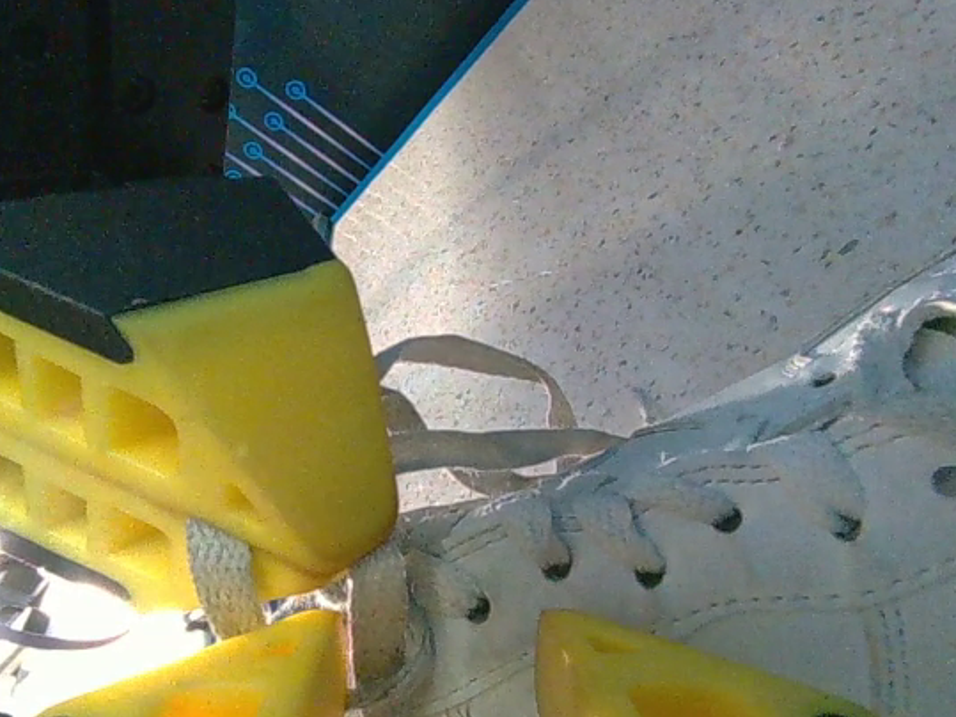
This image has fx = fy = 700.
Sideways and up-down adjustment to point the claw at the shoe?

You'd go 4.6 centimeters right and 1.6 centimeters up.

